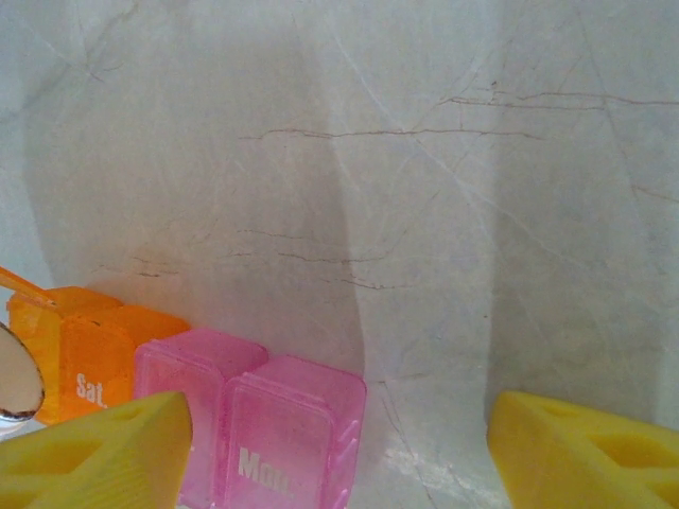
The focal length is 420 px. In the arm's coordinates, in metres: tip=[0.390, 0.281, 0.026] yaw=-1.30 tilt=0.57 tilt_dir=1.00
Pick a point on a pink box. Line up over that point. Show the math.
Pink box: pixel (291, 432)
Going straight down, the gripper lands at: (341, 413)
Error right in the image ≈ -0.008 m
Error up in the image ≈ -0.001 m
Image right, in the arm's axes = (cos(yaw), sin(yaw)) = (cos(-1.30), sin(-1.30)) = (0.267, -0.964)
Image up, in the arm's axes = (-sin(yaw), cos(yaw)) = (0.964, 0.267)
Move = error right · image right + error up · image up = -0.008 · (0.267, -0.964) + (-0.001) · (0.964, 0.267) = (-0.003, 0.007) m
Target = tip + move = (0.390, 0.281) + (-0.003, 0.007) = (0.387, 0.288) m
Length of the move = √((-0.003)² + 0.007²) = 0.008 m
Lined up to begin with (within 0.02 m)? 0.008 < 0.02, so yes
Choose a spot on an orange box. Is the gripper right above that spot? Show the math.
Orange box: pixel (100, 339)
Going straight down, the gripper lands at: (341, 413)
Error right in the image ≈ -0.066 m
Error up in the image ≈ 0.013 m
Image right, in the arm's axes = (cos(yaw), sin(yaw)) = (cos(-1.30), sin(-1.30)) = (0.267, -0.964)
Image up, in the arm's axes = (-sin(yaw), cos(yaw)) = (0.964, 0.267)
Move = error right · image right + error up · image up = -0.066 · (0.267, -0.964) + 0.013 · (0.964, 0.267) = (-0.005, 0.067) m
Target = tip + move = (0.390, 0.281) + (-0.005, 0.067) = (0.385, 0.348) m
Length of the move = √((-0.005)² + 0.067²) = 0.067 m
Lined up (within 0.02 m)? 0.067 ≥ 0.02, so no
